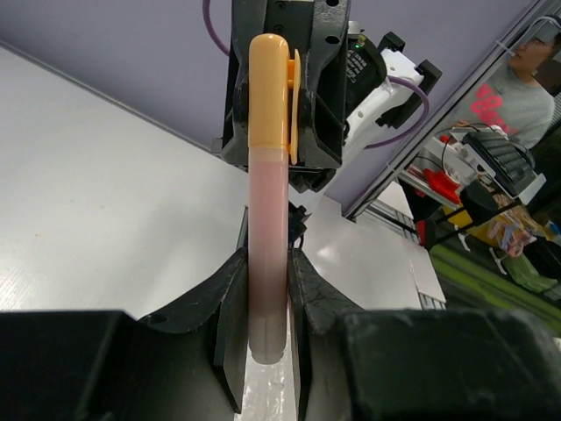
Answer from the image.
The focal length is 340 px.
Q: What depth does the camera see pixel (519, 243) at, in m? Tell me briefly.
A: Looking through the camera, pixel (519, 243) is about 3.859 m away.
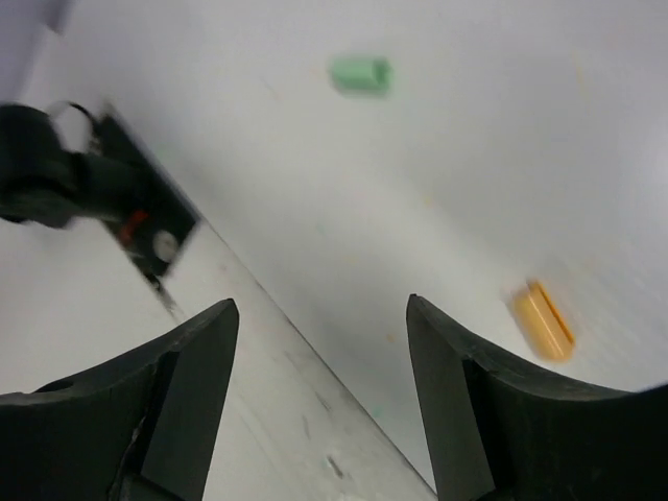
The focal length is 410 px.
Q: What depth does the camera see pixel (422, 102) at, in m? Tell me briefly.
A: Looking through the camera, pixel (422, 102) is about 0.276 m away.
